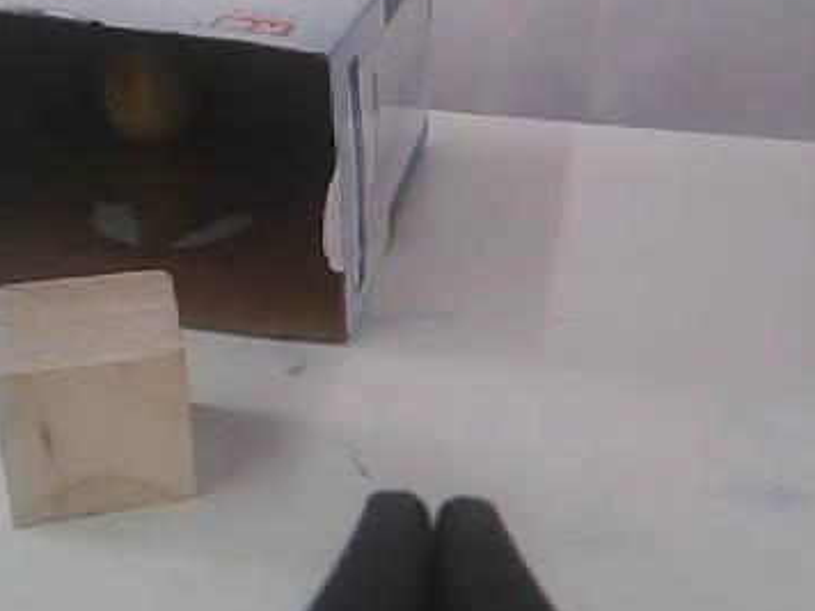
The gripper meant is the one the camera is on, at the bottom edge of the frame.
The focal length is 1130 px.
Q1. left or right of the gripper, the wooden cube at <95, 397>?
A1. I'm going with left.

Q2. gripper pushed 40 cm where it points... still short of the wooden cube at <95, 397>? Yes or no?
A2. No.

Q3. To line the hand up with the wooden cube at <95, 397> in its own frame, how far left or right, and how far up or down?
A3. It's 10.7 cm left and 9.2 cm down in the gripper's frame.

